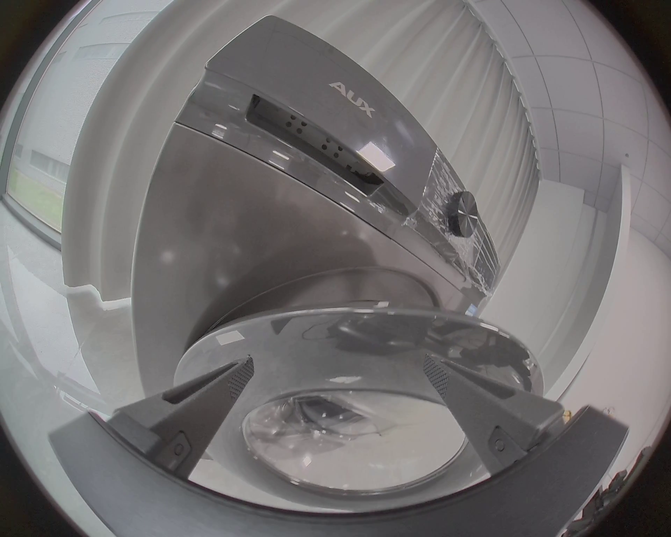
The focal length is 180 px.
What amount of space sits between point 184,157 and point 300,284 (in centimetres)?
14.1

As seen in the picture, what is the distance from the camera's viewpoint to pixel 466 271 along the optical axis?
0.26 m

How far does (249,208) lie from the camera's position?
0.405ft

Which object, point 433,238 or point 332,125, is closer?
point 332,125

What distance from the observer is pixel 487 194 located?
1015mm

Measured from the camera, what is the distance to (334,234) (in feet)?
0.51

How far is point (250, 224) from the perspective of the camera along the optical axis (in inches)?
5.08

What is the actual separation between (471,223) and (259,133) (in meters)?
0.25

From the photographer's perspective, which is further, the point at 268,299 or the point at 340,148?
the point at 268,299

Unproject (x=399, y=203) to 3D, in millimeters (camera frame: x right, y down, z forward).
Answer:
(62, -61, 160)

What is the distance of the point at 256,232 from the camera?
13.3 cm

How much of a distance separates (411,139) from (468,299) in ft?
1.05

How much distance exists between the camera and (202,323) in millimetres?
147

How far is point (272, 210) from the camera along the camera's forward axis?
13.0cm

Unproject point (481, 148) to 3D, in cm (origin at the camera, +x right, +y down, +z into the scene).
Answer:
(95.7, -77.2, 83.3)

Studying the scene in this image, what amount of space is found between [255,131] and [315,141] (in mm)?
43

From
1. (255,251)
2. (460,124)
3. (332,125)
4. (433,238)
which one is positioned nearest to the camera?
(332,125)

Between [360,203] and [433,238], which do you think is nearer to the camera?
[360,203]

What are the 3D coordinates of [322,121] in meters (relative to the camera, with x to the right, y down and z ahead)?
(-0.008, -0.103, 0.106)

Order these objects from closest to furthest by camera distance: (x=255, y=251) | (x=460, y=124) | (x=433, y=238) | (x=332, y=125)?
1. (x=332, y=125)
2. (x=255, y=251)
3. (x=433, y=238)
4. (x=460, y=124)

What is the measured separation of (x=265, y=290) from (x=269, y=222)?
6.2cm

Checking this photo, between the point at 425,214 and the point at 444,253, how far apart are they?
2.98 inches

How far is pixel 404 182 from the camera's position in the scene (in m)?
0.15
